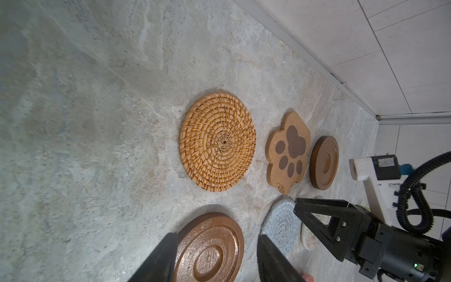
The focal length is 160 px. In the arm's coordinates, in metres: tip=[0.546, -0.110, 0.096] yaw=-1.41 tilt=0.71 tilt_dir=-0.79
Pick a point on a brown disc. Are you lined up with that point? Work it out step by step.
Brown disc: pixel (324, 153)
Where the gripper would land if it went straight down: (169, 197)
Offset right in the image ≈ 0.324 m
Offset up in the image ≈ 0.024 m
Image right, in the arm's axes = (cos(yaw), sin(yaw)) = (cos(-1.41), sin(-1.41)) = (0.160, -0.987)
Image up, in the arm's axes = (-sin(yaw), cos(yaw)) = (0.987, 0.160)
Move = offset right × image right + offset up × image up = 0.324 × (0.160, -0.987) + 0.024 × (0.987, 0.160) = (0.076, -0.316) m
Target = tip + move = (0.546, -0.110) + (0.076, -0.316) = (0.622, -0.426) m
Length of the move = √(0.076² + (-0.316)²) = 0.325 m
Lined up (within 0.02 m)? 0.325 ≥ 0.02, so no
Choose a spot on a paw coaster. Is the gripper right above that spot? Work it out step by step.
Paw coaster: pixel (289, 141)
Where the gripper would land if it went straight down: (169, 197)
Offset right in the image ≈ 0.193 m
Offset up in the image ≈ 0.050 m
Image right, in the arm's axes = (cos(yaw), sin(yaw)) = (cos(-1.41), sin(-1.41)) = (0.160, -0.987)
Image up, in the arm's axes = (-sin(yaw), cos(yaw)) = (0.987, 0.160)
Move = offset right × image right + offset up × image up = 0.193 × (0.160, -0.987) + 0.050 × (0.987, 0.160) = (0.080, -0.182) m
Target = tip + move = (0.546, -0.110) + (0.080, -0.182) = (0.626, -0.292) m
Length of the move = √(0.080² + (-0.182)²) = 0.199 m
Lined up (within 0.02 m)? 0.199 ≥ 0.02, so no
